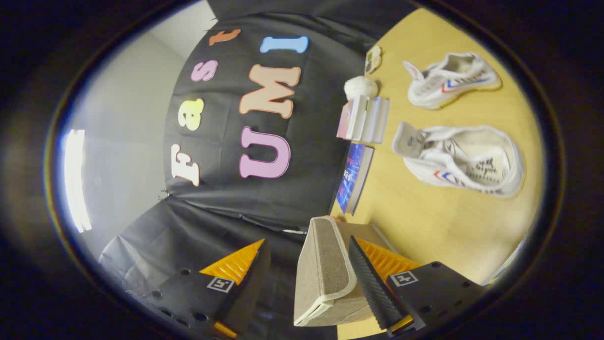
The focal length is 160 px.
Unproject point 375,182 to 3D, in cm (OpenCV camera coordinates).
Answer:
(21.8, 4.3, 45.2)

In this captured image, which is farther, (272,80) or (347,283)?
(272,80)

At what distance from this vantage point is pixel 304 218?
988mm

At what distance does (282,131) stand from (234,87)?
471mm

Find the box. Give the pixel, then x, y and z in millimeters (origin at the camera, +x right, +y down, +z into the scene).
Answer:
(325,271), at (32, 168, 192)

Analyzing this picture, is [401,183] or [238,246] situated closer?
[401,183]

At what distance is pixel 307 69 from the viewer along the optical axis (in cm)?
78.5

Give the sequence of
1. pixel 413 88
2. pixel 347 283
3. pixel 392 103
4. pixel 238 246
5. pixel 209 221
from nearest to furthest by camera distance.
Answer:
1. pixel 347 283
2. pixel 413 88
3. pixel 392 103
4. pixel 238 246
5. pixel 209 221

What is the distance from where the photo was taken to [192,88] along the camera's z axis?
0.846 m

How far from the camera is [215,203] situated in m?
1.013

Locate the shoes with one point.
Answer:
[459, 159]

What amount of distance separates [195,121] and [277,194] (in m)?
0.807

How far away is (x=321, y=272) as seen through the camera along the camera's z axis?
0.190m

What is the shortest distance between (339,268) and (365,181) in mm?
379

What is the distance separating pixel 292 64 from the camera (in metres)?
0.782

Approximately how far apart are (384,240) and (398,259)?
26.3cm

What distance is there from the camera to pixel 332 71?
2.549 ft

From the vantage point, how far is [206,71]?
0.811m

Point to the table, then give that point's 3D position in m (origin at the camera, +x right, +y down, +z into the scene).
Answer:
(434, 226), at (0.212, 0.101, 0.182)

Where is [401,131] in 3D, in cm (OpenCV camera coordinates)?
(14.3, -6.7, 19.9)
